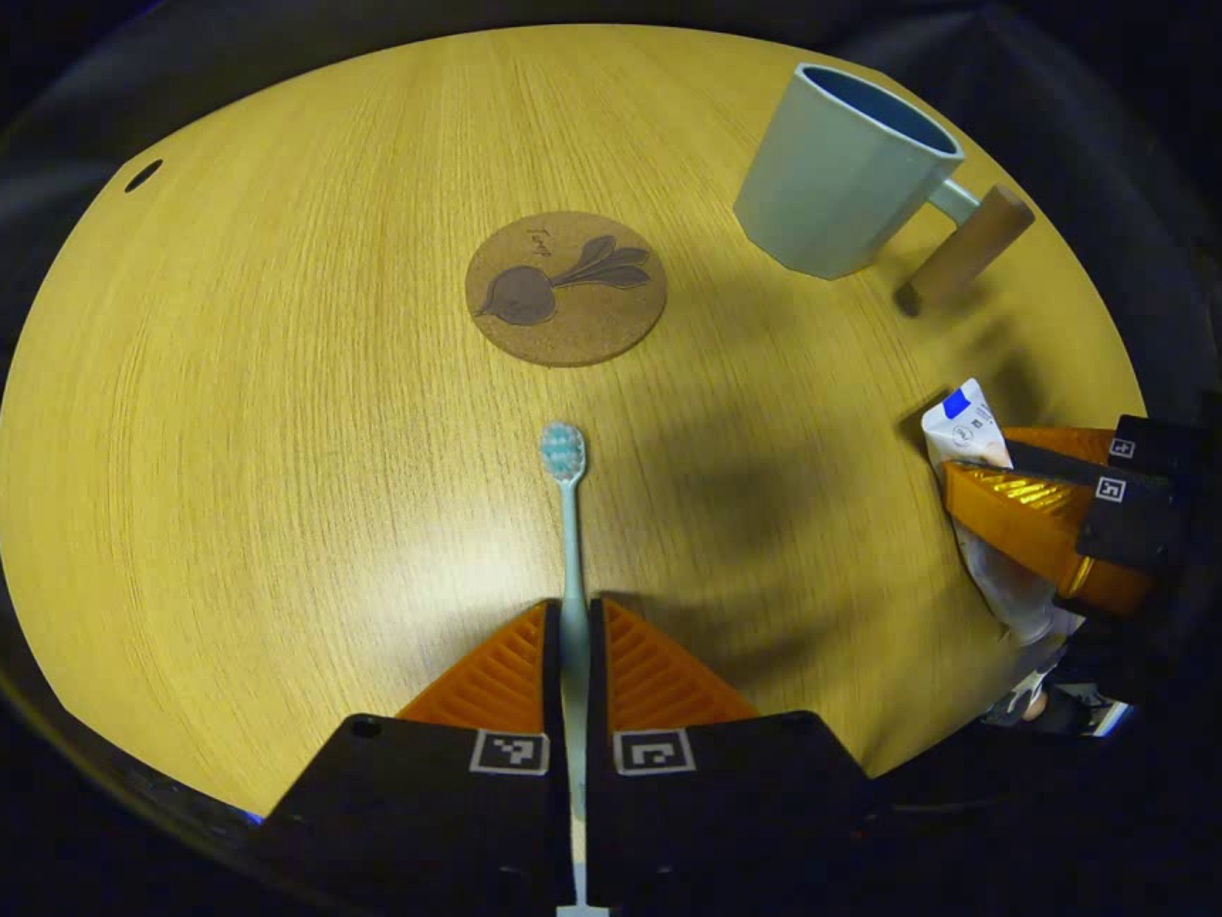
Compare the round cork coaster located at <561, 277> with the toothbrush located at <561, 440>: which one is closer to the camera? The toothbrush
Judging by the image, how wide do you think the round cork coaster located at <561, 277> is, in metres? 0.077 metres
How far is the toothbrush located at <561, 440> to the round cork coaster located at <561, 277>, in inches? 2.9 inches
